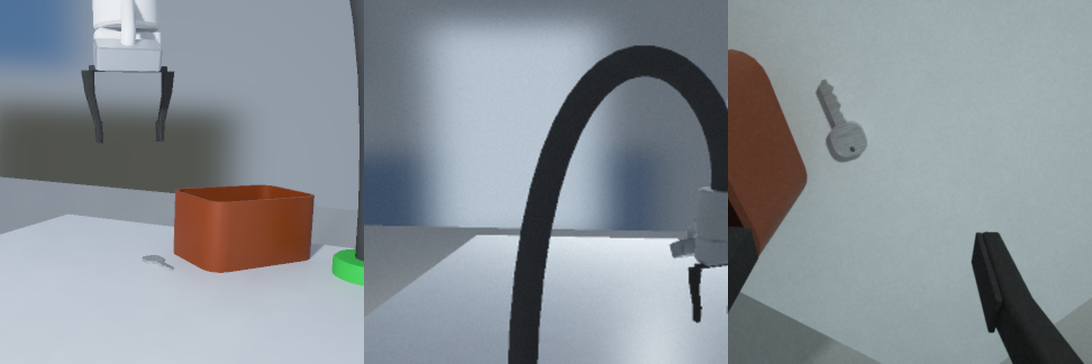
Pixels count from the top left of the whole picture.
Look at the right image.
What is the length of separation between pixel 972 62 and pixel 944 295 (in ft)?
0.64

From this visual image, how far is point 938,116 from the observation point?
0.22 meters

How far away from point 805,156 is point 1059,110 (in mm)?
177

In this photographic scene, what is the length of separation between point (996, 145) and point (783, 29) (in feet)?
0.51

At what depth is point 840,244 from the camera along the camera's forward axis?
273 mm

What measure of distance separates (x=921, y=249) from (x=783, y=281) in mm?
126

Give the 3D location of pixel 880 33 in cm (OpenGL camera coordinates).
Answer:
(-1.8, 9.0, -20.1)

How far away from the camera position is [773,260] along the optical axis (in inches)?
11.14

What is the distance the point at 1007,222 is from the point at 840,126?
5.70 inches

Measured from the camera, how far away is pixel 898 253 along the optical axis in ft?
0.91

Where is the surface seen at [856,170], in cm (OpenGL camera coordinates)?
(-3.9, 0.8, -24.3)

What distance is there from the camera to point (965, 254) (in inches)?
10.79

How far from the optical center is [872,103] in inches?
8.68

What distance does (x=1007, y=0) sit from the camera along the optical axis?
19.2 cm

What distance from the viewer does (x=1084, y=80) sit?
211mm

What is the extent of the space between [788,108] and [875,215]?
99mm

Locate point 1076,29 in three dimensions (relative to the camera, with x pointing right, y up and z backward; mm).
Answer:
(98, 90, -198)

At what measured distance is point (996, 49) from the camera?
0.669 feet
